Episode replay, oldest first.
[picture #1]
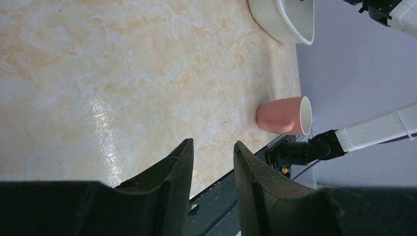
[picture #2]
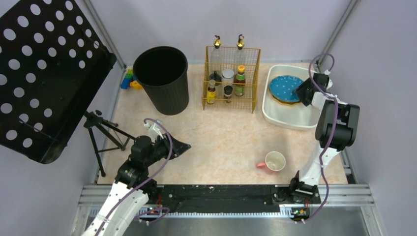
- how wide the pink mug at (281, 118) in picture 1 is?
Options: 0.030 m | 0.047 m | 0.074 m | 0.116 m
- 0.074 m
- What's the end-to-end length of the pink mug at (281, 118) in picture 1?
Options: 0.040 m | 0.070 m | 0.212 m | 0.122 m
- 0.122 m
